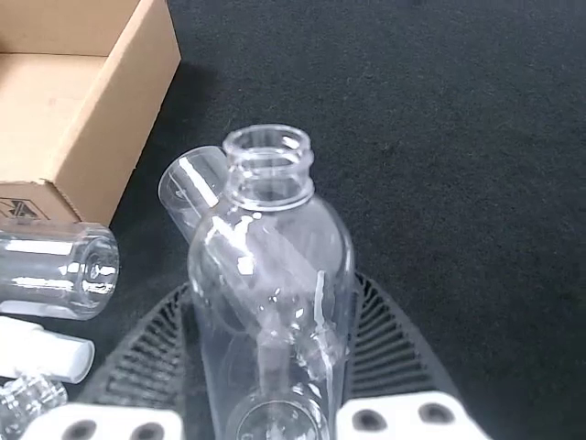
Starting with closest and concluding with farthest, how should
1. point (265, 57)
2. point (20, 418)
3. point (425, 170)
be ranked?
point (20, 418) < point (425, 170) < point (265, 57)

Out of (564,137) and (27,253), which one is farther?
(564,137)

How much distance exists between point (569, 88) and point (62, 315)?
0.929ft

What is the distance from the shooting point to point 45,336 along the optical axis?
168 millimetres

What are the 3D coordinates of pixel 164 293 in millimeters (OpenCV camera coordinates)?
(-56, 36, 191)

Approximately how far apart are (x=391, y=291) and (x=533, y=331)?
0.190ft

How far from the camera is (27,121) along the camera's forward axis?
24.9cm

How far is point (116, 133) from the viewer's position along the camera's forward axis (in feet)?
0.67

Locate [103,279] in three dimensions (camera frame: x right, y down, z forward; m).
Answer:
(-0.079, 0.028, 0.180)

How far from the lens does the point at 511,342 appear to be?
170 millimetres

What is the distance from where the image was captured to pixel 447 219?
0.20 meters

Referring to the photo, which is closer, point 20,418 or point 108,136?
point 20,418

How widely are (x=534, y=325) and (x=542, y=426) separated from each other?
0.04m

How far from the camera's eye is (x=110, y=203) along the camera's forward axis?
20.3cm

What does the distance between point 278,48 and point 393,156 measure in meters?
0.11

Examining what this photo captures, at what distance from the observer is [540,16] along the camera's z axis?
268 mm

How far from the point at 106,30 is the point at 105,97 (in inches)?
3.61

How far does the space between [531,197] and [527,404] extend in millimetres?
96

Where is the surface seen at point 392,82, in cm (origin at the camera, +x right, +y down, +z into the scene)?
(6.2, -7.9, 24.8)

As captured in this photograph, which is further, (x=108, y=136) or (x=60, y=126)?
(x=60, y=126)

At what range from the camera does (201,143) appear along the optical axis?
234 mm

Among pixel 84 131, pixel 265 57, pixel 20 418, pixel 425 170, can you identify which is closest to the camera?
pixel 20 418

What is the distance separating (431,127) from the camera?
22.9 cm
